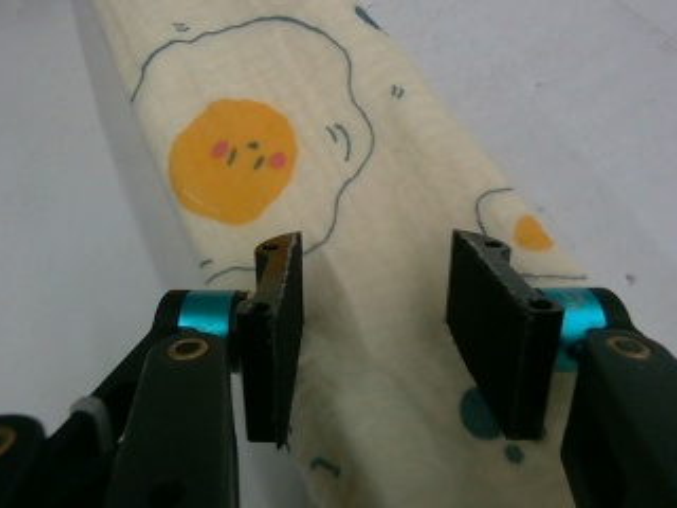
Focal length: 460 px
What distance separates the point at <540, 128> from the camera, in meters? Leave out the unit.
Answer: 0.134
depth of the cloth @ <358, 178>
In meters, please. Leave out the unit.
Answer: 0.113
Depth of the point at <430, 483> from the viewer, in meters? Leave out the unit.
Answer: 0.079
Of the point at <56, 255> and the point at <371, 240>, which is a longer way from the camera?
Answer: point at <56, 255>
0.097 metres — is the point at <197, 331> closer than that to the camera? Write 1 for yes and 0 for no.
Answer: 1
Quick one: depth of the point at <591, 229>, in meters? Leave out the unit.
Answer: 0.119
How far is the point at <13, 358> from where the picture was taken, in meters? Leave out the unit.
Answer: 0.122
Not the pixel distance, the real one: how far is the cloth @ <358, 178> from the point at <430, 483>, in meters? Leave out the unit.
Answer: 0.068
